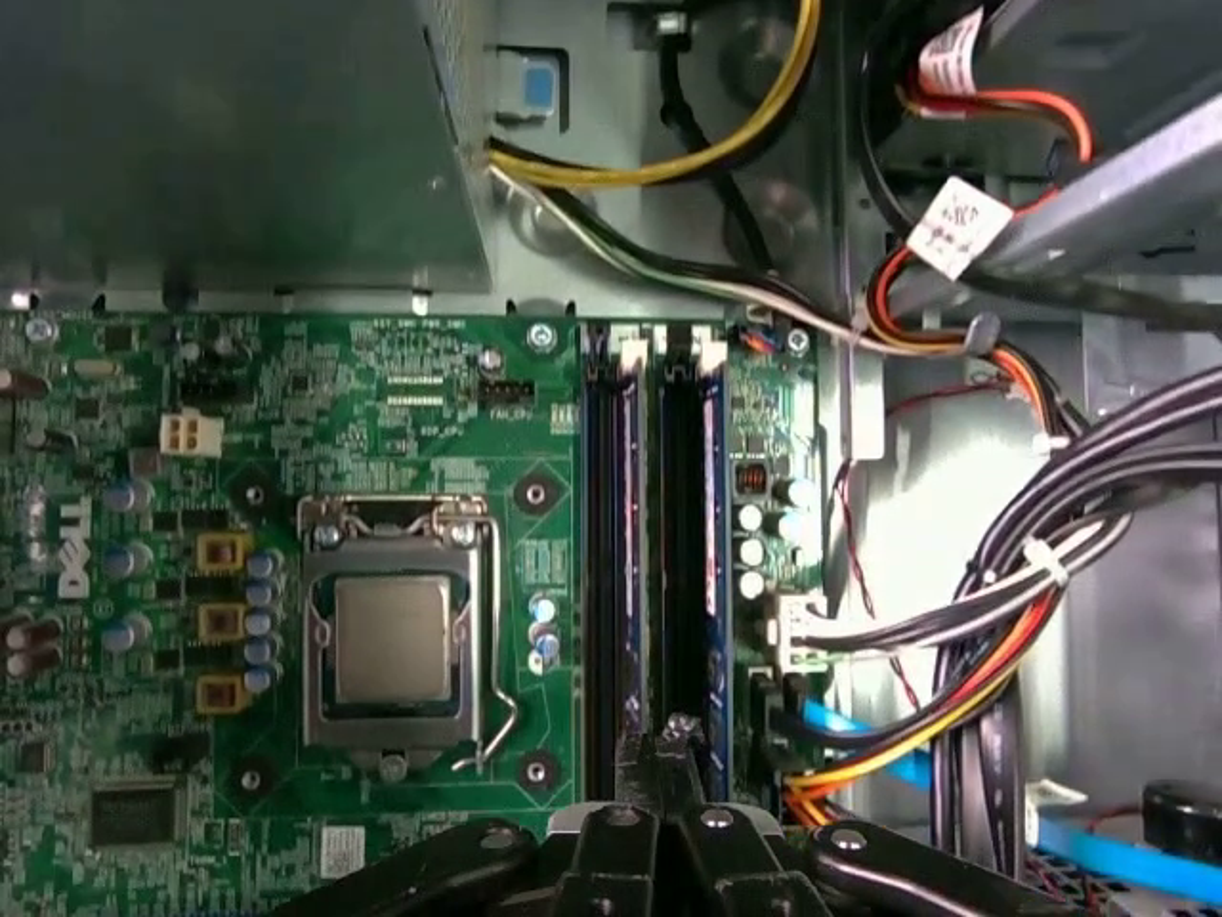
The 3D distance between the processor socket near x=390, y=642 and the motherboard near x=249, y=402 comes to 3.0 in.
A grasp on the processor socket near x=390, y=642 requires a jaw opening of about 1.2 in.
The processor socket near x=390, y=642 is at a depth of 7.8 in.
